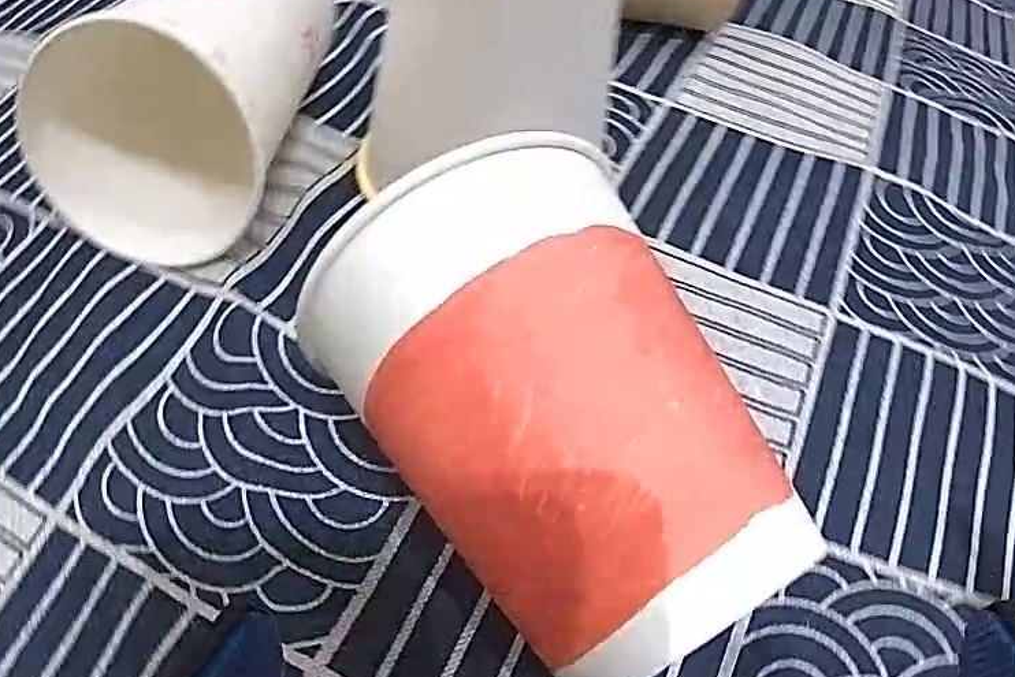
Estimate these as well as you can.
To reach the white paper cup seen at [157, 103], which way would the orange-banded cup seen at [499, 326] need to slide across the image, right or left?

Left

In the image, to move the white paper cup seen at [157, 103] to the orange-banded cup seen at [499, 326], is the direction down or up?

Down

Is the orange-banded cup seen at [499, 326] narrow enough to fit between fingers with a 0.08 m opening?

Yes

